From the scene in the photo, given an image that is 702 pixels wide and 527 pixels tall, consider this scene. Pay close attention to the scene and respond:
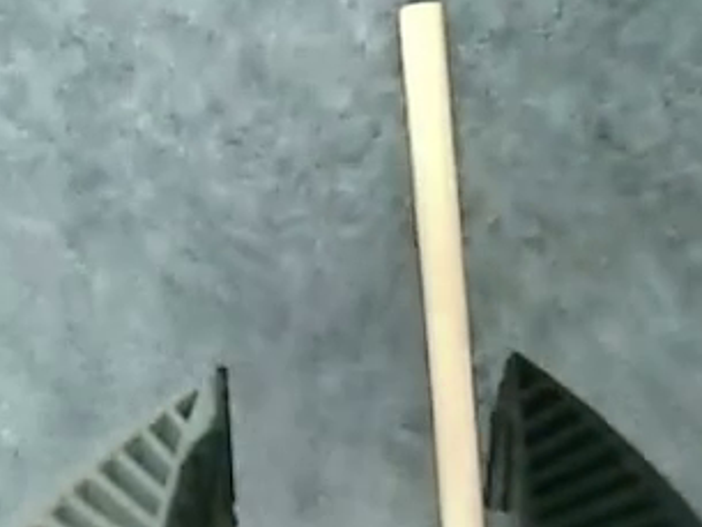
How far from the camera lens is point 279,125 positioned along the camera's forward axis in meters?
0.14

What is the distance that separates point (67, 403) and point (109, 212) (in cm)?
2.6

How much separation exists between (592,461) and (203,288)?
57mm

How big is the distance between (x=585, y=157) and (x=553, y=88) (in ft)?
0.04

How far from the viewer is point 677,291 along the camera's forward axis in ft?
0.50

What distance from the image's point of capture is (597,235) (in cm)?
15.0

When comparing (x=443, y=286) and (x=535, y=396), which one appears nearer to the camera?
(x=535, y=396)

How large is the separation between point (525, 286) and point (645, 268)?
0.02 metres

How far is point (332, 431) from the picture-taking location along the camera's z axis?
5.77 inches

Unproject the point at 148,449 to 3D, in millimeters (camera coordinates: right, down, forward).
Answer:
(-22, 20, 114)

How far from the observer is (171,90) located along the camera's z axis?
0.14m

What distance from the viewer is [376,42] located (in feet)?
0.46

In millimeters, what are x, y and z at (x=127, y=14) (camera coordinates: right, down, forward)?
(-29, -32, 134)

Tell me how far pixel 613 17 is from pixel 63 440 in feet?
0.31

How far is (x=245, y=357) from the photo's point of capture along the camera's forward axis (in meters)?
0.14

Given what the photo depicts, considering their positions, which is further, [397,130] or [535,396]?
[397,130]

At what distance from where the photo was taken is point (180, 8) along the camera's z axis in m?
0.14

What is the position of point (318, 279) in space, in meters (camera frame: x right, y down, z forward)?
(-0.004, 0.002, 0.143)

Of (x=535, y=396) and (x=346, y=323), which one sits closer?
(x=535, y=396)

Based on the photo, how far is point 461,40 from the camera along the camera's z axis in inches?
5.61

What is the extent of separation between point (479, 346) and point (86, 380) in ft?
0.18
